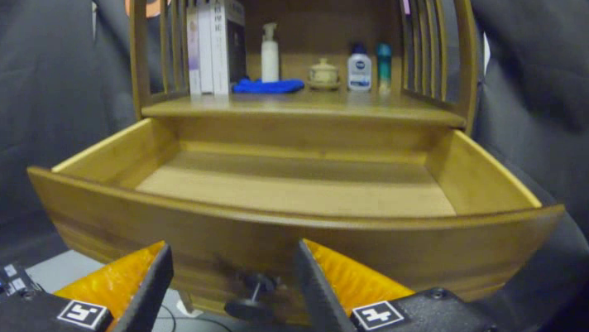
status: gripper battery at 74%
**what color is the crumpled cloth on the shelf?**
the cloth is bright blue.

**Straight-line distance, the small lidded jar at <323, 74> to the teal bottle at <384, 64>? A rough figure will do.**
172 mm

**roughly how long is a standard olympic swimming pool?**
50 meters

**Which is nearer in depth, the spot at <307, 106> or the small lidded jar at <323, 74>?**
the spot at <307, 106>

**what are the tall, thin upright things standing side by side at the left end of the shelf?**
they look like books standing upright.

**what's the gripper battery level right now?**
the gripper battery is at 74%.

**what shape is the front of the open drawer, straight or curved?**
gently curved, bowing outward

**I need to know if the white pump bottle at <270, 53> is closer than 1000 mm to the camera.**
yes

